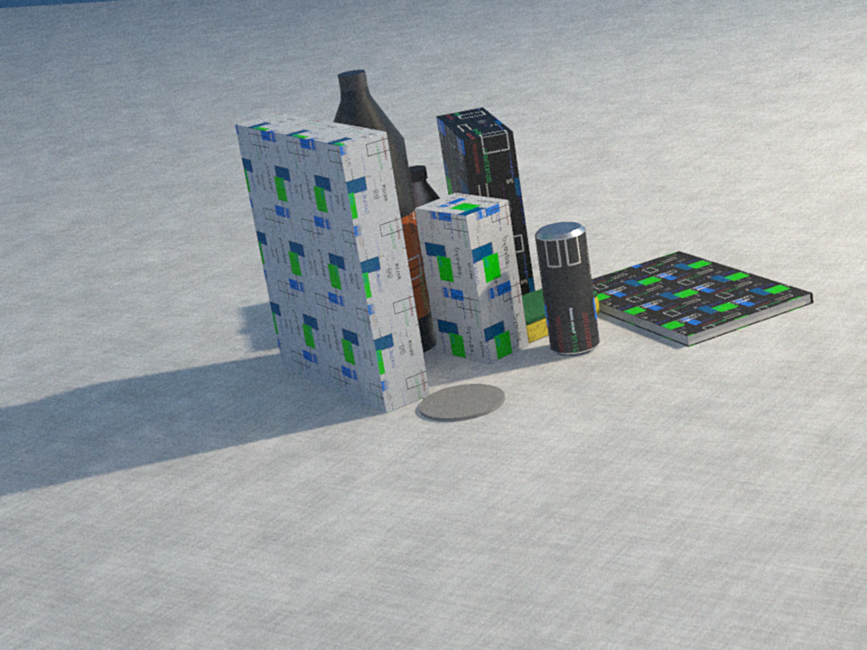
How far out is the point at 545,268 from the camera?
170.6 cm

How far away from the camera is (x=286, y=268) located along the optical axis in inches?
68.84

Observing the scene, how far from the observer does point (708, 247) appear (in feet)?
6.59

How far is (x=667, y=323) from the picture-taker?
1.74 metres

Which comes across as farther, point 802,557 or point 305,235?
point 305,235

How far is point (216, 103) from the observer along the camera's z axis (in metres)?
3.43

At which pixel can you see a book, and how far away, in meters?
[693,297], 1.810 meters

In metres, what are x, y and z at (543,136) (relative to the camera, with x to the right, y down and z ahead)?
(0.179, -0.307, 2.694)

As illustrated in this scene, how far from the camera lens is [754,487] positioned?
4.524 ft

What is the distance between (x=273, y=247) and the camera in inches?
69.30

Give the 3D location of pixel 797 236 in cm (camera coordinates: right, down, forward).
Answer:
(43.9, -10.6, 199.5)

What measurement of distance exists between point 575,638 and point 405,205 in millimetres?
683

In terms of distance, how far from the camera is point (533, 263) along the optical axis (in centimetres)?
205.8

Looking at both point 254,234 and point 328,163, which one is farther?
point 254,234

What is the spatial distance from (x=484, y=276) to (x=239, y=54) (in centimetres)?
240.5

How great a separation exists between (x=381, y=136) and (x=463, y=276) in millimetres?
205

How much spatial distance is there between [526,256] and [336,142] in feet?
1.23

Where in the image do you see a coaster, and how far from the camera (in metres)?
(461, 403), 1.646 metres

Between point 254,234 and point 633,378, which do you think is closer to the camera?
point 633,378
